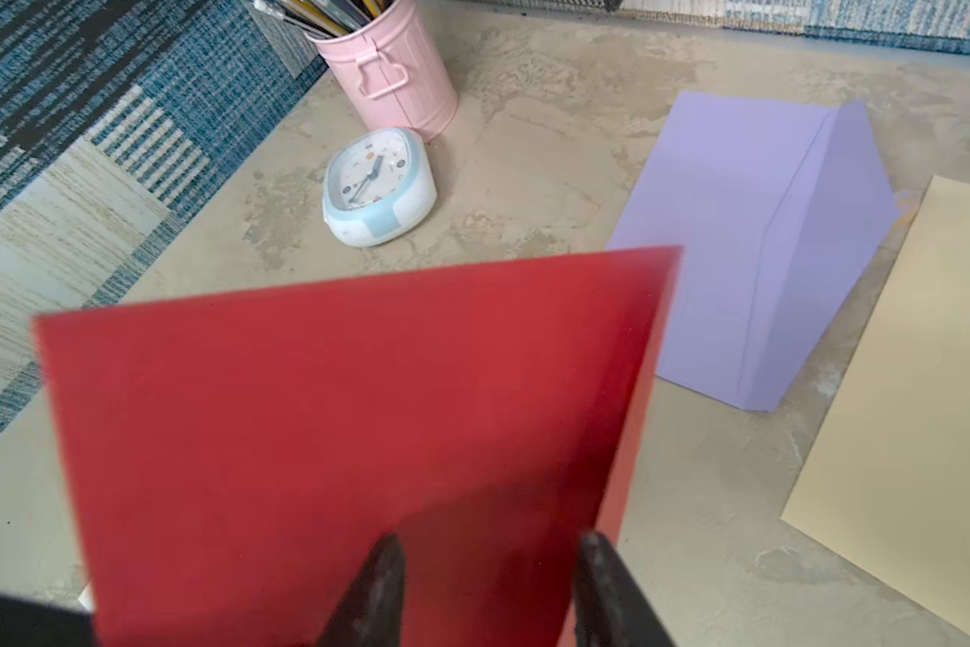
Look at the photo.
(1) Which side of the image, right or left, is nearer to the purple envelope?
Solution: right
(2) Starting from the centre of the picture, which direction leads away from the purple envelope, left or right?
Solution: left
